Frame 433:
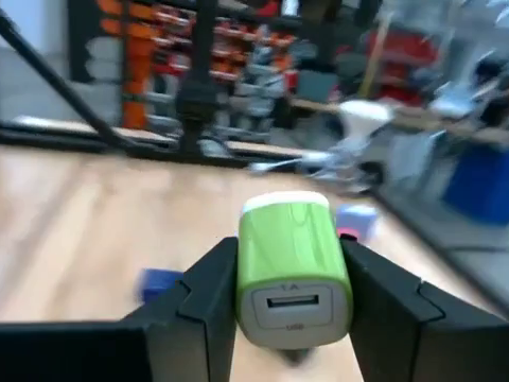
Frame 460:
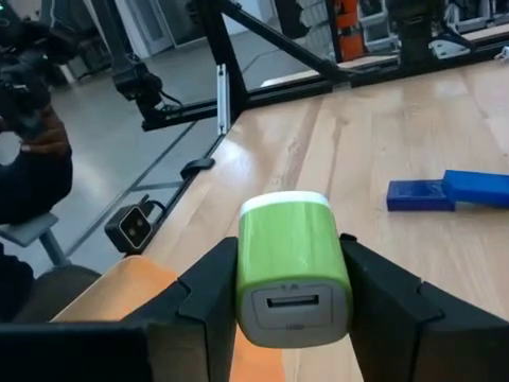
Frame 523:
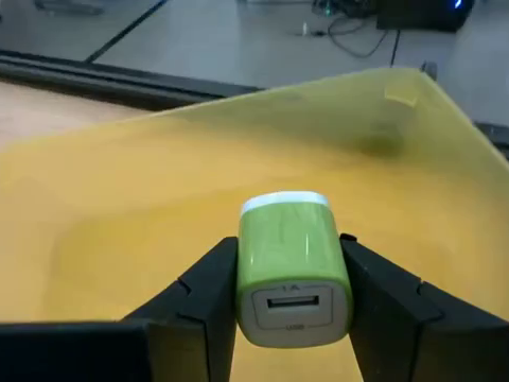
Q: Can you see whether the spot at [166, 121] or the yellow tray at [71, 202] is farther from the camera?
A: the yellow tray at [71, 202]
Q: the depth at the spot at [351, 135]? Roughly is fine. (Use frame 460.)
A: 0.5 metres
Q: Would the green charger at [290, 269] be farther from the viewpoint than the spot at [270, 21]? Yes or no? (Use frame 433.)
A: no
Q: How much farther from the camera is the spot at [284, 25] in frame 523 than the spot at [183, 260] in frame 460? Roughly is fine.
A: 1.8 metres
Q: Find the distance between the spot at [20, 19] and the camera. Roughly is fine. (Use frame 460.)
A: 0.5 metres
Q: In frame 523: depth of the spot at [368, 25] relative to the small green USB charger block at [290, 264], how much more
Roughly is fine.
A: 2.0 metres
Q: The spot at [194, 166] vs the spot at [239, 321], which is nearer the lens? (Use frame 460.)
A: the spot at [239, 321]
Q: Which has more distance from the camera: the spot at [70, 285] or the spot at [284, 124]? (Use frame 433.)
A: the spot at [284, 124]
